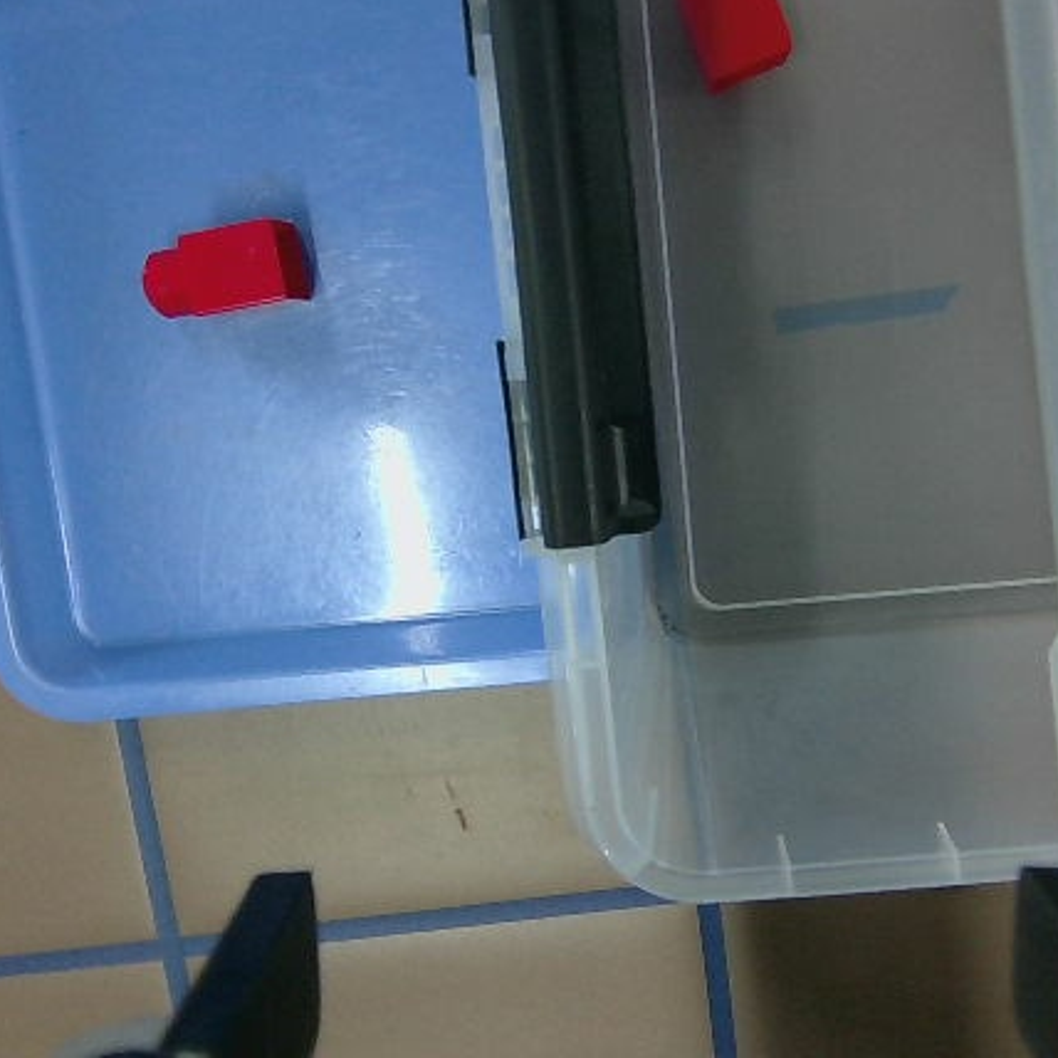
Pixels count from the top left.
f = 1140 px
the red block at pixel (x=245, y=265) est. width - 3.1 centimetres.
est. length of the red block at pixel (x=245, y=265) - 6.0 centimetres.
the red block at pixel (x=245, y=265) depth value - 43.6 centimetres.
